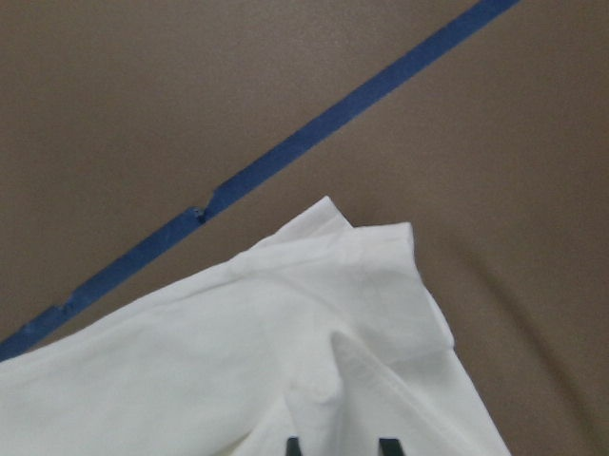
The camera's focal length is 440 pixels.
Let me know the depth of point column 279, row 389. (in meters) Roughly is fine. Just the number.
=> 0.18
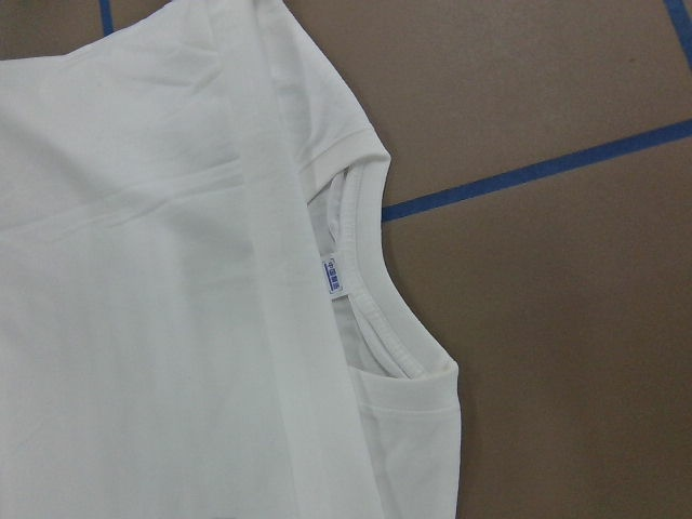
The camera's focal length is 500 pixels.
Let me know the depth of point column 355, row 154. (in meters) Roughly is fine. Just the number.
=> 0.34
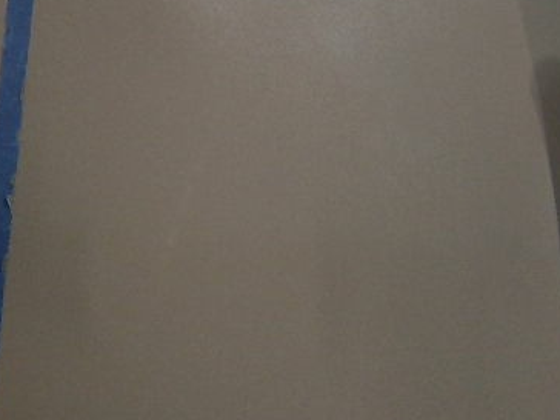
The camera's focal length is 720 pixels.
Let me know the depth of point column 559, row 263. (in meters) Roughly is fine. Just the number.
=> 0.33
